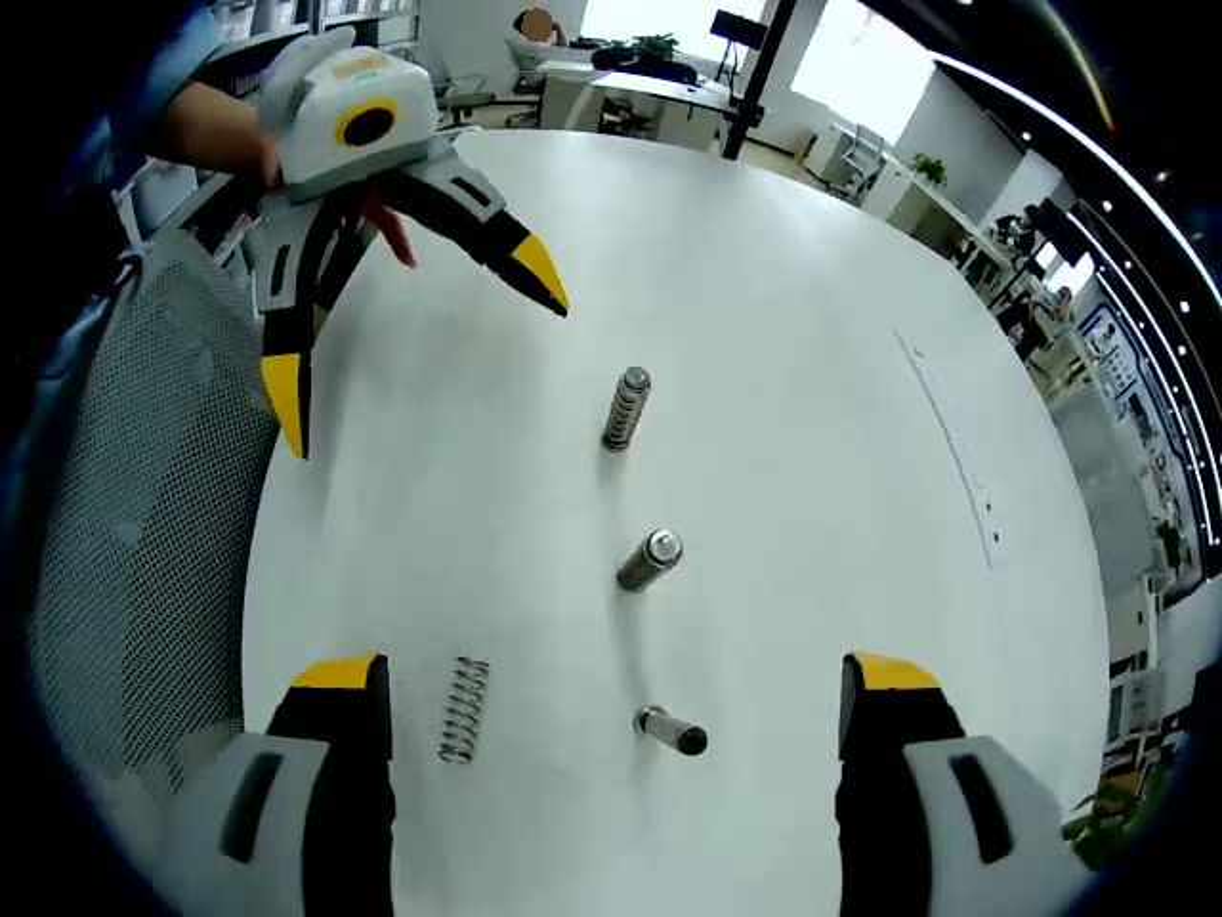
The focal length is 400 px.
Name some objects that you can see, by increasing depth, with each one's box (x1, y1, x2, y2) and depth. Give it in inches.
metal pin: [634, 705, 708, 757]; 4.6 in
metal pin: [617, 529, 682, 592]; 5.8 in
metal spring: [437, 655, 491, 764]; 5.9 in
metal pin: [601, 367, 651, 451]; 7.2 in
white desk: [242, 132, 1107, 917]; 7.9 in

